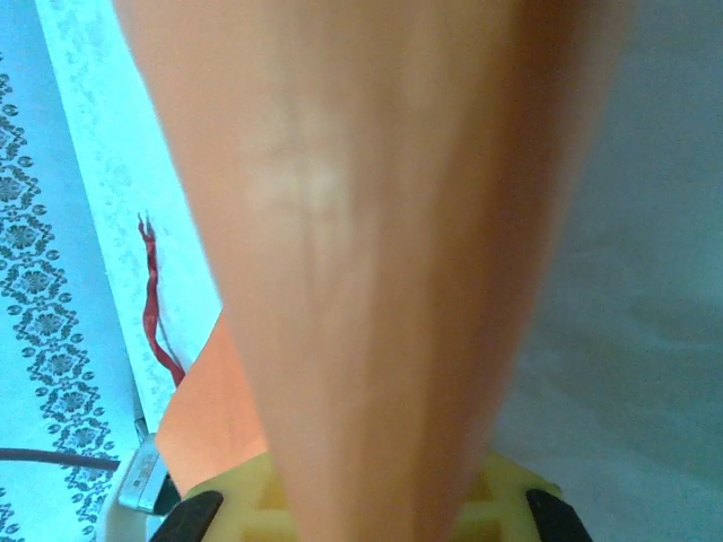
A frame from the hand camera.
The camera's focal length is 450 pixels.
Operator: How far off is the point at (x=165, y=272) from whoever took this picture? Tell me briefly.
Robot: Roughly 31.7 centimeters from the viewpoint.
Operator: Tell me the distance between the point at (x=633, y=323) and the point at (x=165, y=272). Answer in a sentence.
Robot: They're about 30.0 centimeters apart.
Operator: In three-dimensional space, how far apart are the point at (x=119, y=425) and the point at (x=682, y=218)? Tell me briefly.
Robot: About 76.3 centimeters apart.
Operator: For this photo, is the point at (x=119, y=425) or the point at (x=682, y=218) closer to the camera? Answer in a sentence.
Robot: The point at (x=682, y=218) is nearer the lens.
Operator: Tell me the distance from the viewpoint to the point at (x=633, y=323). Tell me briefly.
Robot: 9.0 centimeters or so.
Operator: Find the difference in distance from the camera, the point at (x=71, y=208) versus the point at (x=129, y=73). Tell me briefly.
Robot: Just about 31.0 centimeters.
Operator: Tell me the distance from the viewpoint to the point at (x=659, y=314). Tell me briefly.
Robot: 8.5 centimeters, roughly.
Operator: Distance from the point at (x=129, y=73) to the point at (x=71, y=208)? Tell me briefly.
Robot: Around 39.4 centimeters, point to point.
